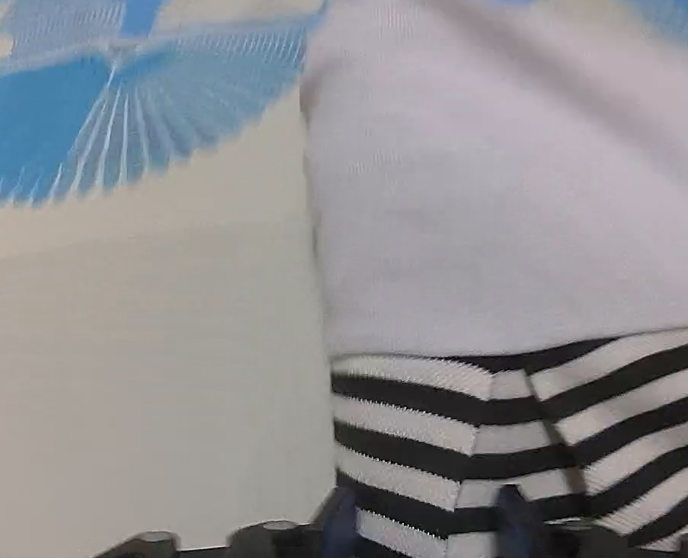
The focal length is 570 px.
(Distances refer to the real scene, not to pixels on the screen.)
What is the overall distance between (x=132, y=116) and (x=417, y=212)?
0.225 m

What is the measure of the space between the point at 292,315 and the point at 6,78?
1.024 feet

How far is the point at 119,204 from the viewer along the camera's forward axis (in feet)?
0.922

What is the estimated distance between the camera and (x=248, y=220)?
27.6 cm

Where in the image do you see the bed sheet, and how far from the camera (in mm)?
(64, 389), 222 mm

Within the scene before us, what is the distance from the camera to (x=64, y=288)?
0.823 feet

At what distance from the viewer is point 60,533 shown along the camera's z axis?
0.613ft

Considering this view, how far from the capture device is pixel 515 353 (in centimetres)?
15.4

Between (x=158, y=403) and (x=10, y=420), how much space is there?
0.072m

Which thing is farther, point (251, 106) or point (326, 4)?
point (326, 4)

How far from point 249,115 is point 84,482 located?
0.715ft

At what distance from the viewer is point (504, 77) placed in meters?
0.196

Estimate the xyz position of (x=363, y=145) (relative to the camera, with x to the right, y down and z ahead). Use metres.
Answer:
(0.006, -0.048, 0.200)

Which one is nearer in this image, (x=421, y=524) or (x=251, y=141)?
(x=421, y=524)

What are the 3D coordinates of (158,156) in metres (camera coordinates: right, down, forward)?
(-0.104, -0.070, 0.302)

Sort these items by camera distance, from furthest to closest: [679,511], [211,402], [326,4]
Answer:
1. [326,4]
2. [211,402]
3. [679,511]

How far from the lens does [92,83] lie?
1.130 ft

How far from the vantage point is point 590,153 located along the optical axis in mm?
182
